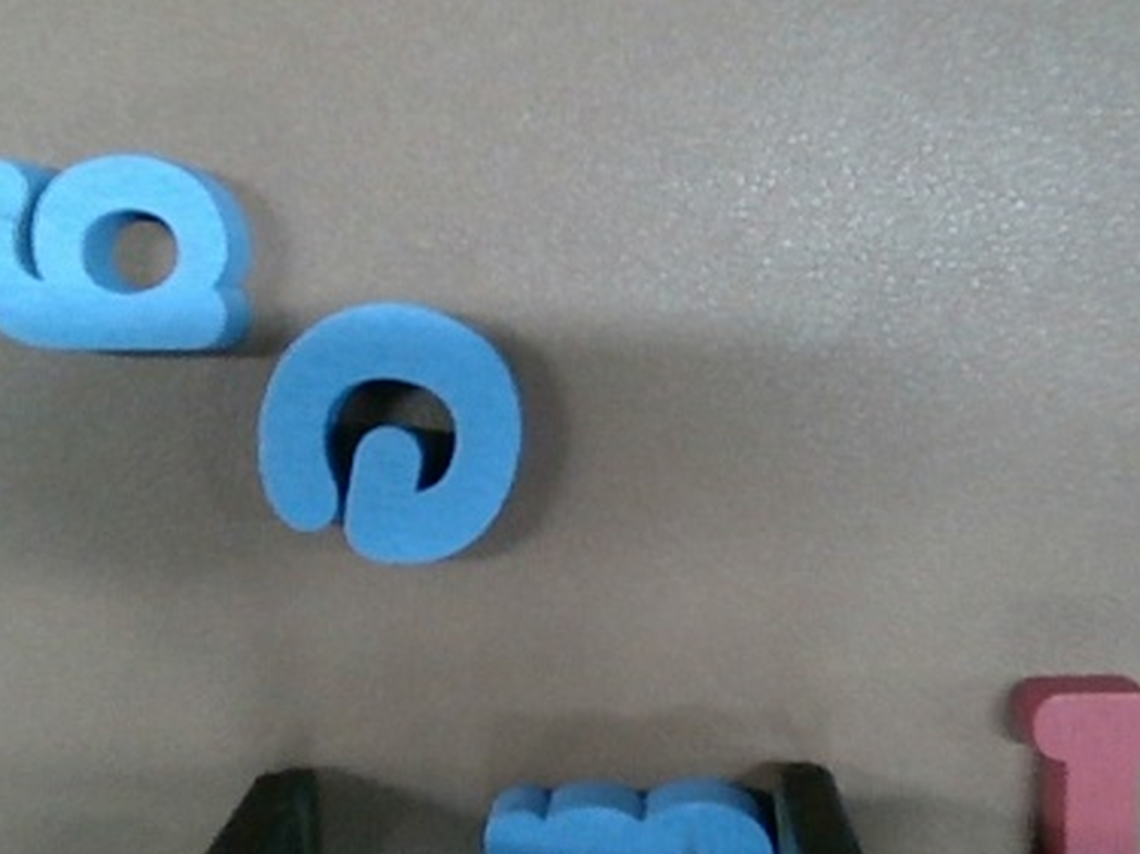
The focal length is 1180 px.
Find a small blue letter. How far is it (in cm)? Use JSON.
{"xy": [34, 226], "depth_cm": 14.0}
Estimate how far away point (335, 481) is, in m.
0.143
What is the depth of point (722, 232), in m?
0.147
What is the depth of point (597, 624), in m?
0.151
